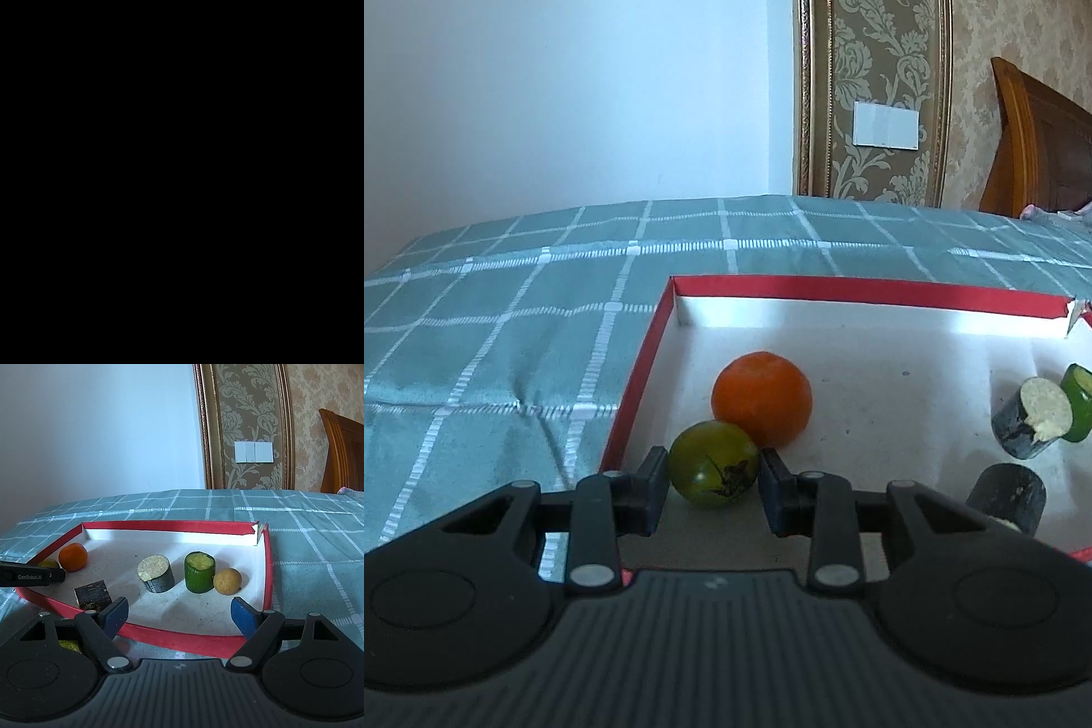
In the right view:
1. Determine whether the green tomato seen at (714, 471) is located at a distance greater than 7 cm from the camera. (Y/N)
Y
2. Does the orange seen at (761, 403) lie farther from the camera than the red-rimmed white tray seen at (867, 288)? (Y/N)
N
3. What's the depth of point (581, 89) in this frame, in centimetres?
58.9 cm
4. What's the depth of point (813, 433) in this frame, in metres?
0.197 m
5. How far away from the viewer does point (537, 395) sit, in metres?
0.219 m
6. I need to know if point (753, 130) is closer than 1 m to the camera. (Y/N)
Y
